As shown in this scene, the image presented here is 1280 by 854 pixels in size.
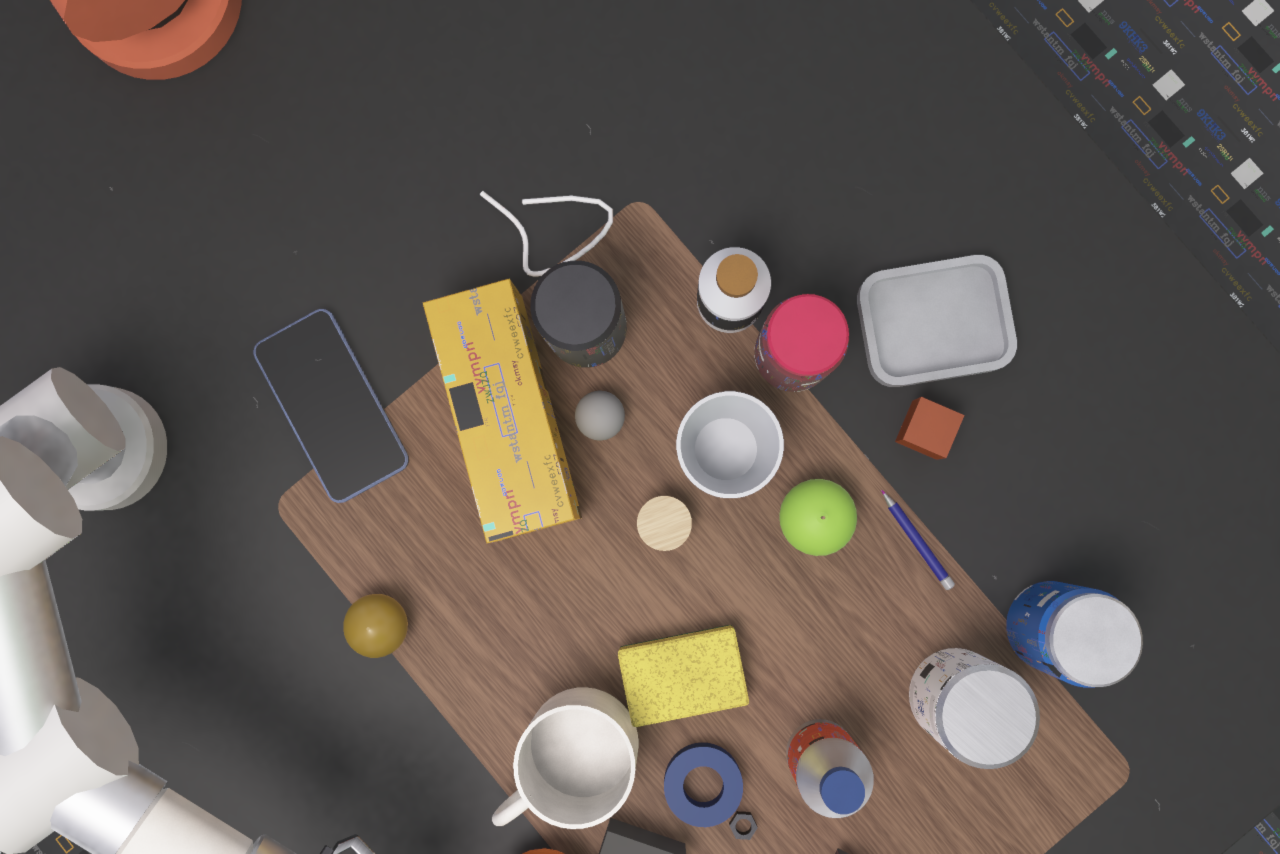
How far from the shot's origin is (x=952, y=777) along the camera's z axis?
39.56 inches

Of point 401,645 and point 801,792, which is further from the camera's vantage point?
point 401,645

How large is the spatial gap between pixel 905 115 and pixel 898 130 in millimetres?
14

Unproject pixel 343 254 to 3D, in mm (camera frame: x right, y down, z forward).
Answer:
(-245, -142, 1044)

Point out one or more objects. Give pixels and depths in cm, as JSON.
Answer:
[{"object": "ball", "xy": [375, 625], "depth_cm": 97.5}]

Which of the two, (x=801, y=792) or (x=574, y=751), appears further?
(x=574, y=751)

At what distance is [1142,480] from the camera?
101.6 cm

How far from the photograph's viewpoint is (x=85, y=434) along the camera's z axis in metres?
0.900

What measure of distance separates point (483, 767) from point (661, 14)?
633 mm

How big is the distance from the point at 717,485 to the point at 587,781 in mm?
259

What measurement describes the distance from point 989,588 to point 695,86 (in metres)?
0.474

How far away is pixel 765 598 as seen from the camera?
1.017 m

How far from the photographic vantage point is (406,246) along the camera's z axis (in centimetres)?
104.3

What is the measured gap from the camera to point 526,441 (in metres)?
0.947

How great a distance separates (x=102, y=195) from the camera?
1052 millimetres

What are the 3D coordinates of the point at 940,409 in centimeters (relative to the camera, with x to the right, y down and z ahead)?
(23.4, -1.4, 98.7)

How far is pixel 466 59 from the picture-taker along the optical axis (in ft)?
3.449
